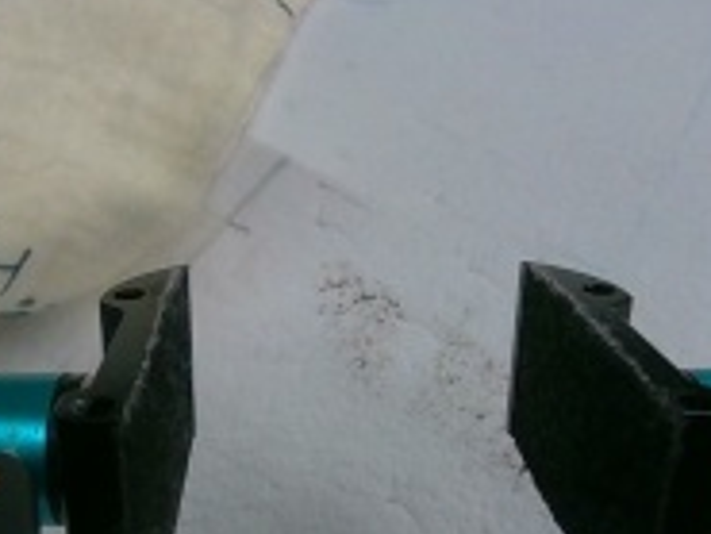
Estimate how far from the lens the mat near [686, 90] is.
22.4 centimetres
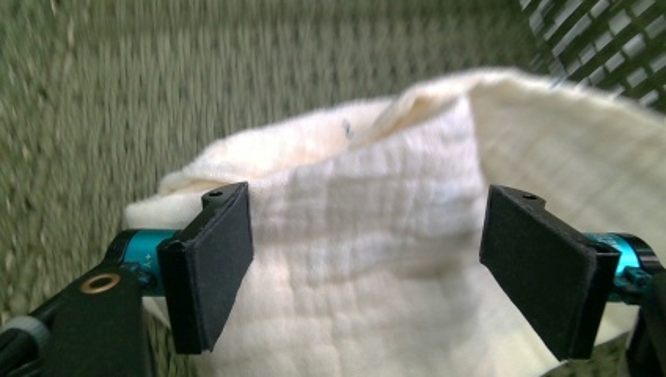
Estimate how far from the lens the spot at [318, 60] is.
18.0 centimetres
